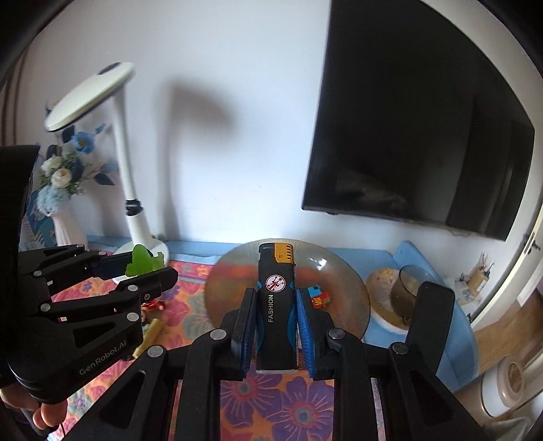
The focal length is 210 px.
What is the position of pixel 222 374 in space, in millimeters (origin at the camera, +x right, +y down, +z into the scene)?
(-19, 49, 64)

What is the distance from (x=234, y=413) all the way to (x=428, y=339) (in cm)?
28.9

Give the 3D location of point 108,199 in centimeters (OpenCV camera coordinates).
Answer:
(-44.0, -10.9, 42.4)

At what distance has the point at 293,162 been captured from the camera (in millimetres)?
418

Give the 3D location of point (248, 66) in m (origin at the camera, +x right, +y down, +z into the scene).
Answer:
(-0.047, -0.330, 0.295)

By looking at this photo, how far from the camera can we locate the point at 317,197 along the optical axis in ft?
1.176

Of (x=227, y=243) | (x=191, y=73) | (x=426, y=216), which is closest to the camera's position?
(x=191, y=73)

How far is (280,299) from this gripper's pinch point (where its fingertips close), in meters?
0.016

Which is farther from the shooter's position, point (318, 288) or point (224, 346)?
point (318, 288)

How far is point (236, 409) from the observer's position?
0.689ft

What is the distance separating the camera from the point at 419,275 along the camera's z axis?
0.361 meters

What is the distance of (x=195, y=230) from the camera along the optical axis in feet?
1.644

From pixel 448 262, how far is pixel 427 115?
2.135 ft

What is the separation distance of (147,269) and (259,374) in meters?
0.220

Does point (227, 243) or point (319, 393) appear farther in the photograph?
point (227, 243)

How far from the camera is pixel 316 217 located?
1.627 feet

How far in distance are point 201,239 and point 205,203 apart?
0.104 meters

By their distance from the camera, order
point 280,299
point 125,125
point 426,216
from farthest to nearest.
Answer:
1. point 426,216
2. point 125,125
3. point 280,299

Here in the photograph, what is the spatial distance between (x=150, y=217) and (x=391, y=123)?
573mm

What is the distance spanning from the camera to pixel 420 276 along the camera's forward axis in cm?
35.9

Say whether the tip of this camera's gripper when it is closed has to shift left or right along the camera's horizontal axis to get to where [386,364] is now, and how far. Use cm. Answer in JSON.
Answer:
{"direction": "right", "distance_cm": 4.1}

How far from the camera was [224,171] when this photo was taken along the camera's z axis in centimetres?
42.1

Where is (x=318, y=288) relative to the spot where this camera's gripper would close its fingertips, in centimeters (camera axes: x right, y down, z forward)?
(8.5, 5.5, 25.8)

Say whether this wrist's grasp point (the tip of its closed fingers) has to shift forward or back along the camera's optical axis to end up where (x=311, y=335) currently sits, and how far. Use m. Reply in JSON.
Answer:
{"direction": "back", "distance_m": 0.051}

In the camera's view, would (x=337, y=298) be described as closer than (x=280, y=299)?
No

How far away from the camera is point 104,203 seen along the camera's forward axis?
16.82 inches

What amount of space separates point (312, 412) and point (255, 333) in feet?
0.735
